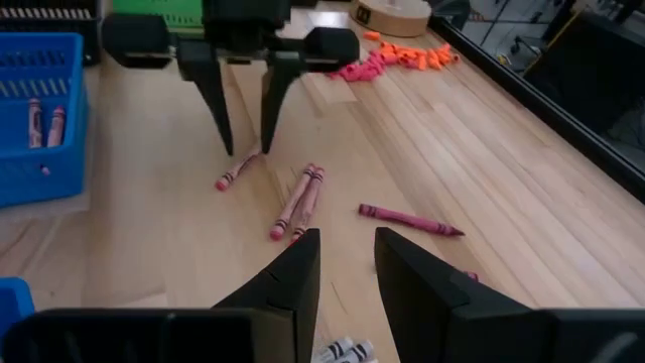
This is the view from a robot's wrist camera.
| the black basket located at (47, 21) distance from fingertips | 0.365 meters |
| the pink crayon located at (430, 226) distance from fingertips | 0.186 meters |
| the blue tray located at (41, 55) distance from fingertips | 0.330 meters |
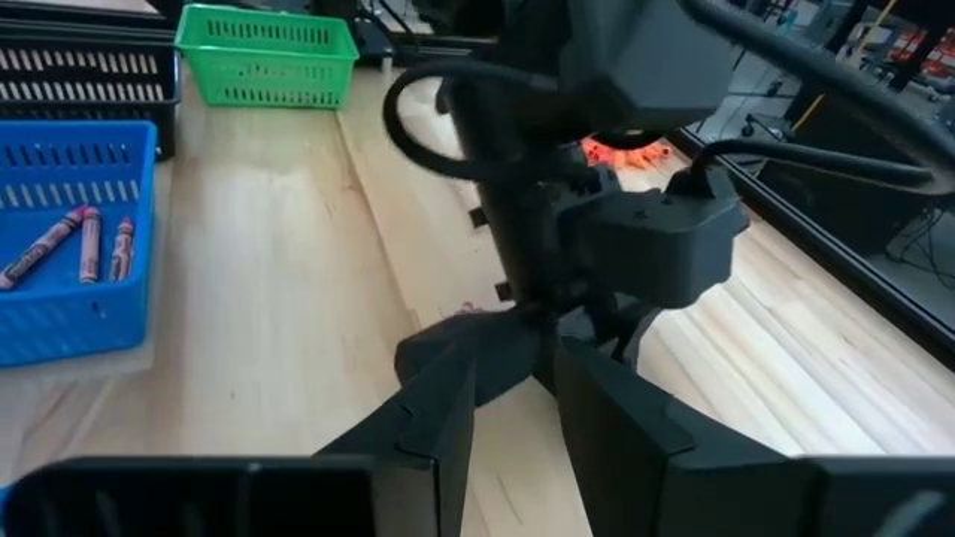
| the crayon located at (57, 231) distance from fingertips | 0.318 meters |
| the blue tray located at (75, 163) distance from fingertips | 0.334 meters |
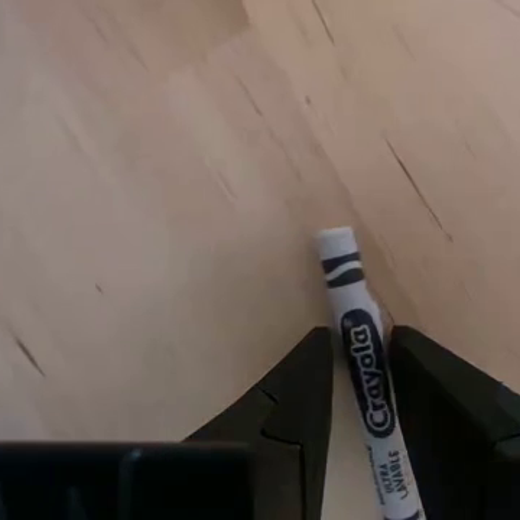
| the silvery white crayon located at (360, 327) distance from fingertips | 0.011 meters |
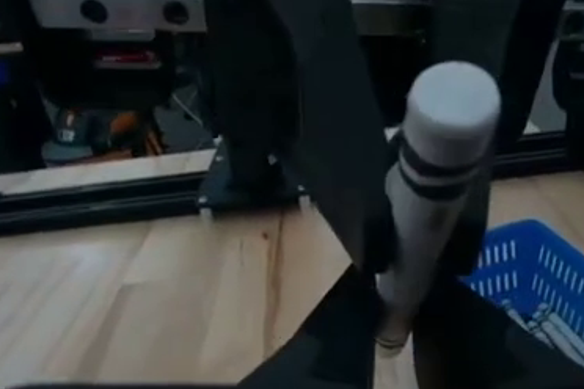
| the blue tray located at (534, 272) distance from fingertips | 0.302 meters |
